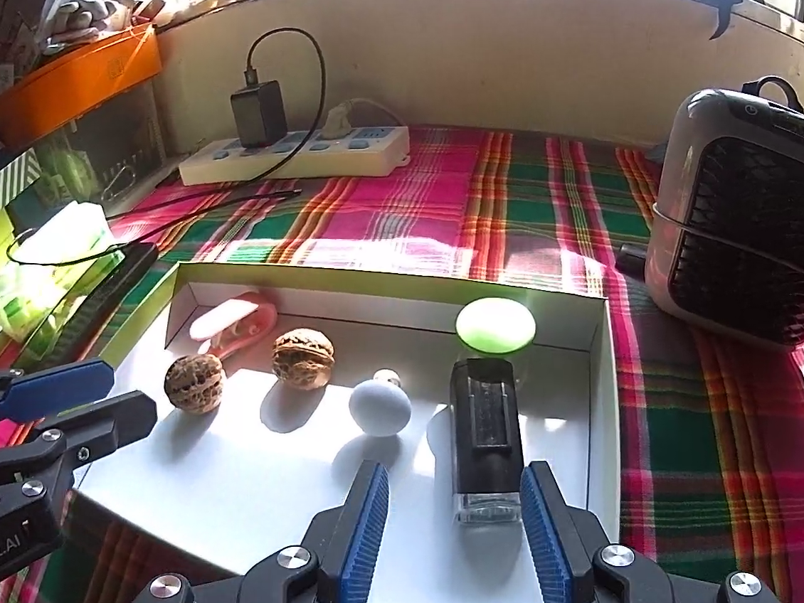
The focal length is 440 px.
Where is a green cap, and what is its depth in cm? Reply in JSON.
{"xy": [490, 324], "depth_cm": 18.2}
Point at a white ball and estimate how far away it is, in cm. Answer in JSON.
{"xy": [380, 404], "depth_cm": 16.9}
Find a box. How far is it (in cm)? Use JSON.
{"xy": [233, 484], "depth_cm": 16.7}
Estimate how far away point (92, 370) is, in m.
0.141
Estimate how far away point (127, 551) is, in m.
0.142
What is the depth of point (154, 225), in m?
0.338
